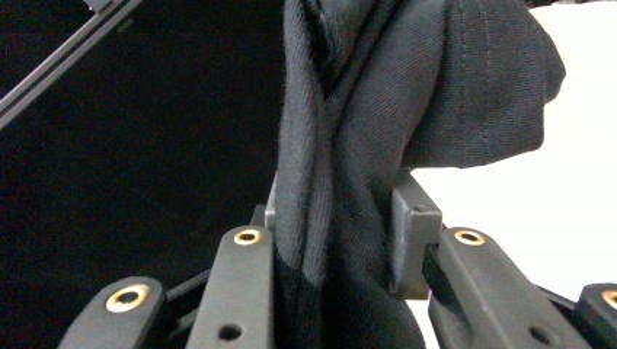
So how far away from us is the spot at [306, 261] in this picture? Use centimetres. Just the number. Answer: 6.8
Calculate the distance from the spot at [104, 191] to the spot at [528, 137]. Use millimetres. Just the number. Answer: 1026
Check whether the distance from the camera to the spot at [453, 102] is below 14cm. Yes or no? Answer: Yes
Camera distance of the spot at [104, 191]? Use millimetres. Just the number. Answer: 891
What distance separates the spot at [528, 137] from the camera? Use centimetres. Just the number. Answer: 9.4
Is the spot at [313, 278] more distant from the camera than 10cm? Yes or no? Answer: No
